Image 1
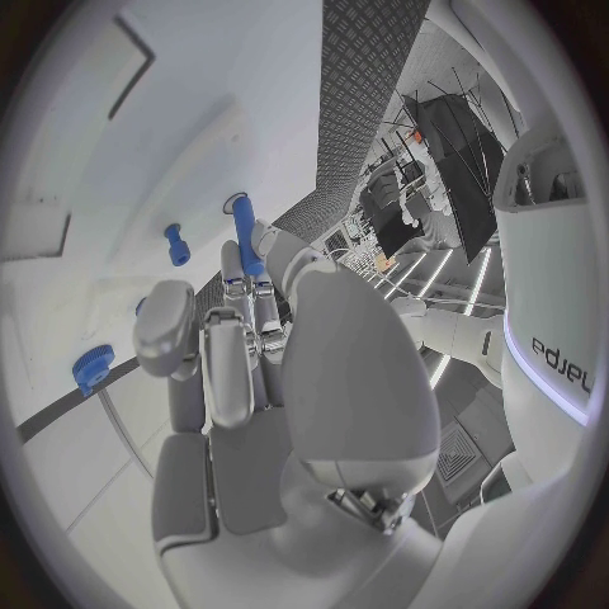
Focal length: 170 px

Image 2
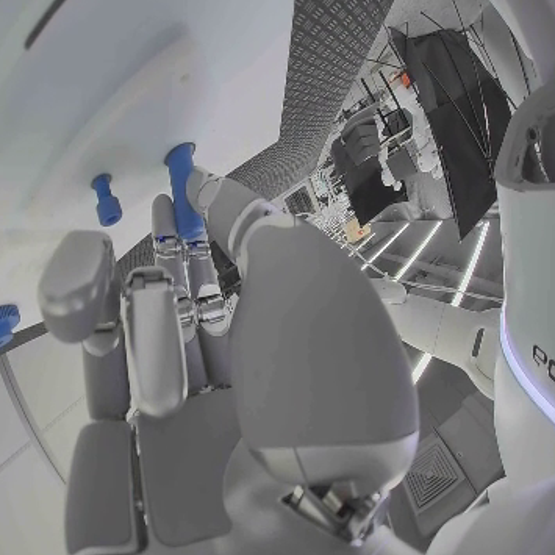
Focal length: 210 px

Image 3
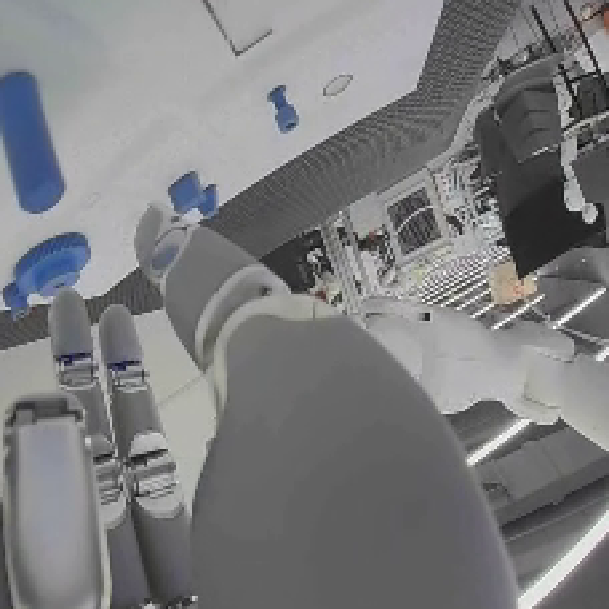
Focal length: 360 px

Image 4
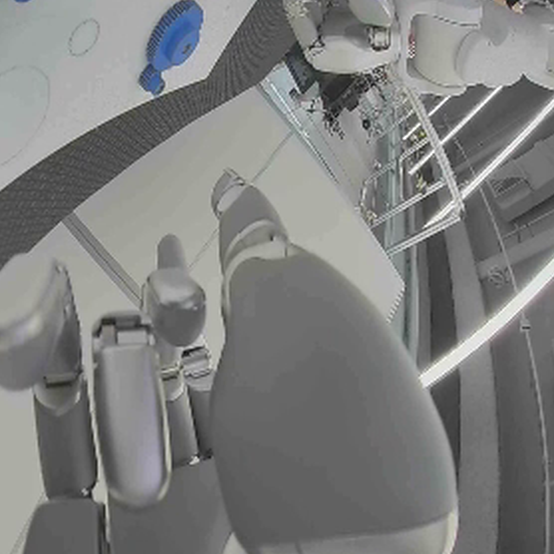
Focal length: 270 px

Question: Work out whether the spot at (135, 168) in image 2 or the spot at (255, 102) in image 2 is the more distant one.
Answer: Of the spot at (135, 168) in image 2 and the spot at (255, 102) in image 2, the more distant from the viewpoint is the spot at (255, 102) in image 2.

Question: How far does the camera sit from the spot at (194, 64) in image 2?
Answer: The camera sees the spot at (194, 64) in image 2 at a depth of 63 mm.

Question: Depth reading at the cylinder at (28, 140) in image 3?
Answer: The camera is separated from the cylinder at (28, 140) in image 3 by 83 mm.

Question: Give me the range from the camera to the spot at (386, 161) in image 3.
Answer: The distance between the camera and the spot at (386, 161) in image 3 comes out to 520 mm.

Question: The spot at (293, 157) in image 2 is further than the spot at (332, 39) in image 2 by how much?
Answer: The depth offset of the spot at (293, 157) in image 2 relative to the spot at (332, 39) in image 2 is 203 mm.

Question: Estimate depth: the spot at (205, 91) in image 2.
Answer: The photo places the spot at (205, 91) in image 2 at a depth of 81 mm.

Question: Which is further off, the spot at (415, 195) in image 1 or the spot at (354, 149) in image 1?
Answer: From the camera's viewpoint, the farther of the spot at (415, 195) in image 1 and the spot at (354, 149) in image 1 is the spot at (415, 195) in image 1.

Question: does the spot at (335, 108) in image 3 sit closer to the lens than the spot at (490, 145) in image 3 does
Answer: yes

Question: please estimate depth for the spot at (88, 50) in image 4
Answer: The range from the camera to the spot at (88, 50) in image 4 is 133 mm.

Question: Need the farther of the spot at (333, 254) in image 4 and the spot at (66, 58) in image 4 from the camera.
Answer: Seen from the camera, of the spot at (333, 254) in image 4 and the spot at (66, 58) in image 4 the further one is the spot at (333, 254) in image 4.

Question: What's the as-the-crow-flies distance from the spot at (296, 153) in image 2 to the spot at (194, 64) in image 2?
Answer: The segment joining the spot at (296, 153) in image 2 and the spot at (194, 64) in image 2 has a length of 254 mm.

